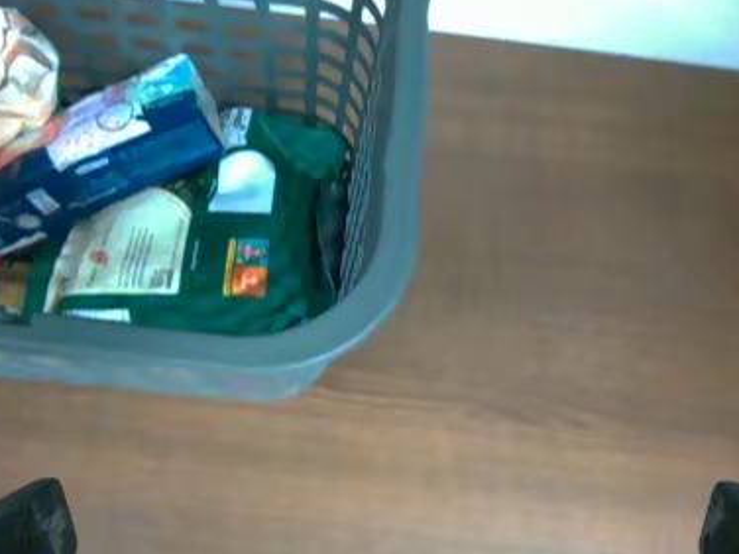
What side-to-side motion aligns the claw with the green pouch (cm)? Answer in JSON. Positive means right.
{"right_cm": -13.9}
How far ahead along the tool axis is the green pouch from the TCP (cm)? Answer in JSON.
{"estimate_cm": 33.4}
